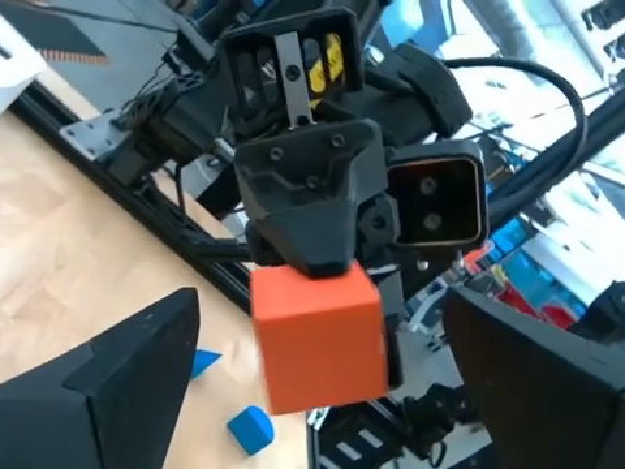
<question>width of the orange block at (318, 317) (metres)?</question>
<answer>That'd be about 0.03 metres.</answer>
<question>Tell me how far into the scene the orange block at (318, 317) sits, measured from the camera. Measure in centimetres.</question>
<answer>It's about 10 centimetres away.</answer>
